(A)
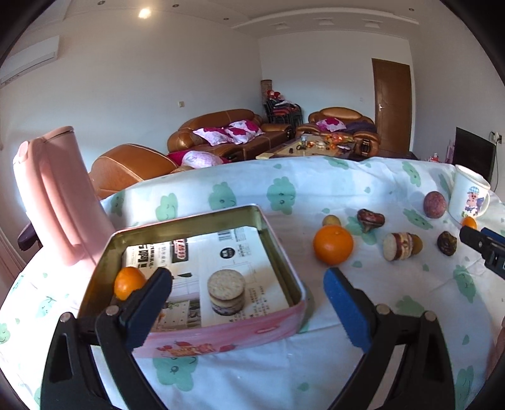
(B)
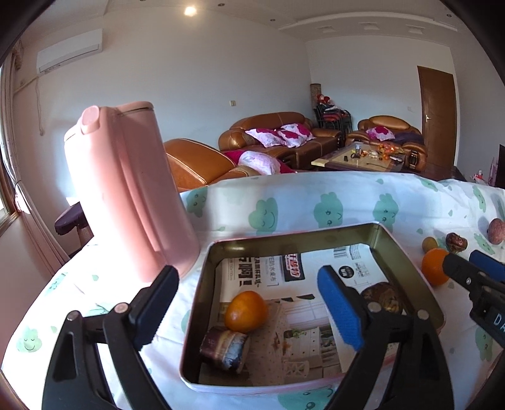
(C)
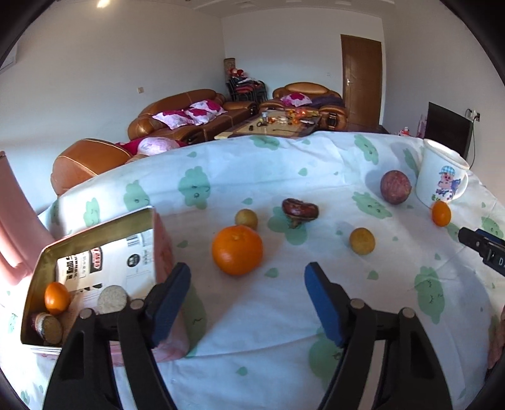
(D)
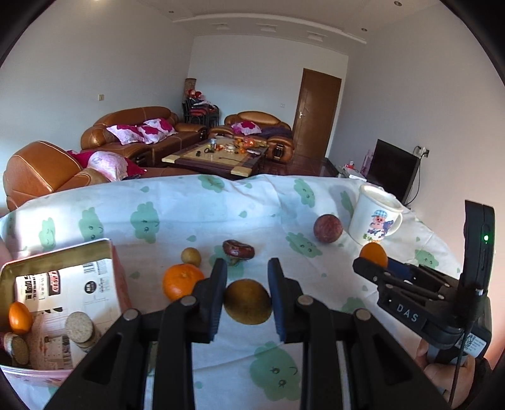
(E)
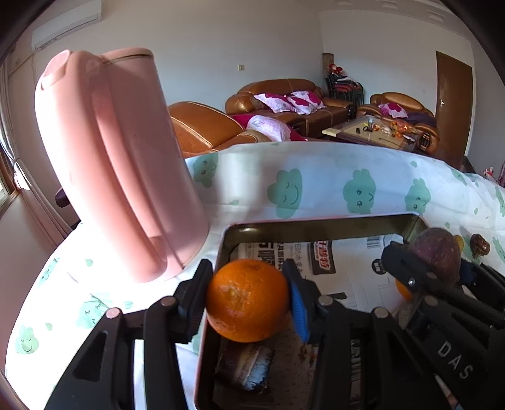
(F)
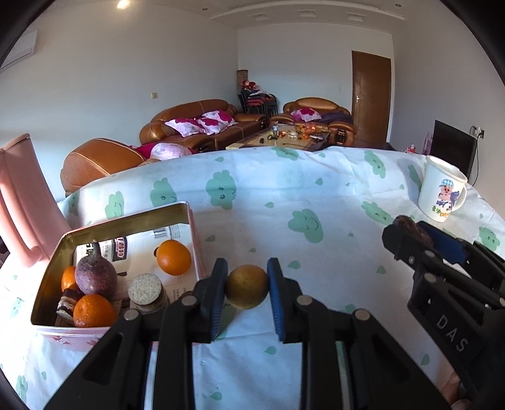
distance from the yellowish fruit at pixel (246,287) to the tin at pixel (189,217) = 0.117 m
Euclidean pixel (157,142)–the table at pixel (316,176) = 2.346 m
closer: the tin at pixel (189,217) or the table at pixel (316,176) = the tin
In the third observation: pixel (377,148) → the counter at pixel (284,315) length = 0.313 m
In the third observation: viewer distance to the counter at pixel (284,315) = 0.140 m
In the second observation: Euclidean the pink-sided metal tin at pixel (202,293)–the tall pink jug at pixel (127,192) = 0.106 m
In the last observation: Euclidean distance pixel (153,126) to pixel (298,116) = 2.447 m
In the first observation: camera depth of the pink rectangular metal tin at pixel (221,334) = 0.110 m
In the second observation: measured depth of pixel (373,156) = 1.586 m
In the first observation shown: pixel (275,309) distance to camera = 0.161 m
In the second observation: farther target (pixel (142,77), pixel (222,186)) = pixel (142,77)
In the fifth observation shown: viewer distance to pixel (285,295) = 0.090 m
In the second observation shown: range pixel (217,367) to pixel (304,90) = 4.605 m
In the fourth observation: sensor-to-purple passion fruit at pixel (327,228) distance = 0.294 m
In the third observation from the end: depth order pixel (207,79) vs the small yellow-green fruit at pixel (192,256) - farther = pixel (207,79)
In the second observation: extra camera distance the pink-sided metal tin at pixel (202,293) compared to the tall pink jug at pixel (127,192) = 0.042 m
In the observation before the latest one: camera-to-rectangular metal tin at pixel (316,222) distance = 0.162 m
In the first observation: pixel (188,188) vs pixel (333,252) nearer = pixel (333,252)
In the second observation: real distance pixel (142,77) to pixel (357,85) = 3.998 m
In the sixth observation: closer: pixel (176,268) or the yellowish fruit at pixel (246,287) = the yellowish fruit at pixel (246,287)
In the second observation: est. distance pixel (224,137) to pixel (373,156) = 1.871 m
